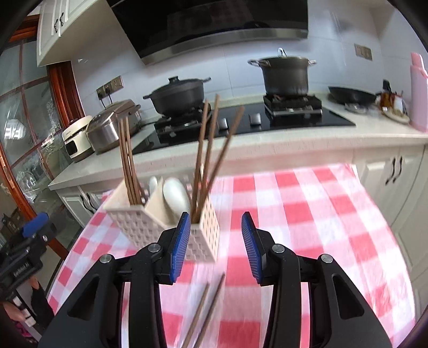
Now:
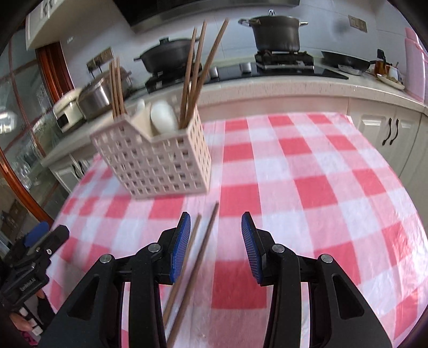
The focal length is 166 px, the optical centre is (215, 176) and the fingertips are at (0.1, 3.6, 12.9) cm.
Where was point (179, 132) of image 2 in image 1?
[192, 226]
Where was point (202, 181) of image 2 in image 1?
[211, 255]
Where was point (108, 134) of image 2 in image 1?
[124, 214]
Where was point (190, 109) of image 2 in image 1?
[202, 203]
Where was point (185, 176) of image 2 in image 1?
[196, 251]
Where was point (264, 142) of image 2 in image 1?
[270, 207]
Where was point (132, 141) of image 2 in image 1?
[148, 224]
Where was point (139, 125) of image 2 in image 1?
[154, 214]
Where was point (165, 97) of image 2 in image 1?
[177, 175]
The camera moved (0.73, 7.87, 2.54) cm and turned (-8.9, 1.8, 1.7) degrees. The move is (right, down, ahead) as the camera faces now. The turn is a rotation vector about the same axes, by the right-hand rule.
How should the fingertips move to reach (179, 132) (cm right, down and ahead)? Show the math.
In image 1: (192, 226)
Lens distortion: small
With the camera's turn undone = (192, 226) rotated by (8.9, -1.8, -1.7) degrees = (189, 200)
Parallax in y = 200 - 132 = 68 px
Pixels from centre = 200 - 176 = 24 px
Depth = (focal length × move down - pixels from centre × move ahead) / parallax = (166 × 7.87 - 24 × 2.54) / 68 = (1306.42 - 60.96) / 68 = 1245.46 / 68 = 18.3 cm
Right of the camera ≈ -4.2 cm
Down from the camera ≈ -5.1 cm
Offset = (right, down, depth) - fingertips = (-4.2, -5.1, 18.3) - (0.1, 3.6, 12.9) = (-4.3, -8.7, 5.4) cm
Would the fingertips close on that exact spot? no
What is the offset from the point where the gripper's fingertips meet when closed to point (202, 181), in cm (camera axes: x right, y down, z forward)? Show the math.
In image 1: (211, 255)
Lens distortion: too large to triangulate
Depth by eye ≈ 23.0 cm
Right of the camera = (x - centre x) × depth / focal length = (202 - 215) × 23.0 / 166 = -1.8 cm
Down from the camera = (y - centre y) × depth / focal length = (181 - 176) × 23.0 / 166 = 0.7 cm
Offset = (right, down, depth) - fingertips = (-1.8, 0.7, 23.0) - (0.1, 3.6, 12.9) = (-1.9, -2.9, 10.1) cm
Would the fingertips close on that exact spot? no
